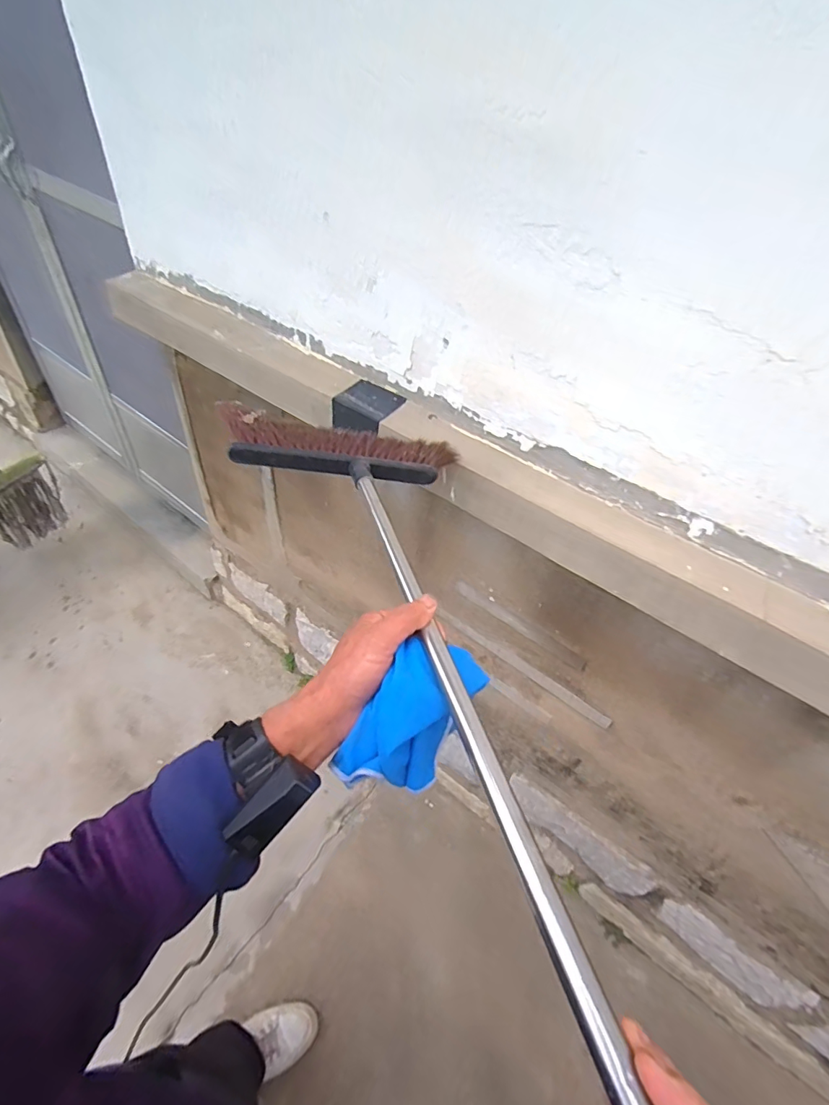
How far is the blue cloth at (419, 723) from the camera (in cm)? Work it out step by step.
Opposite edges: (458, 647), (377, 779)
Actual span ~ 12.7 cm
Span in the image = sqrt((458 - 377)**2 + (779 - 647)**2) = 155 px
Focal length ~ 490 px
Distance from the camera = focal length * actual span / span in the image = 490 * 12.7 / 155 = 40.1 cm
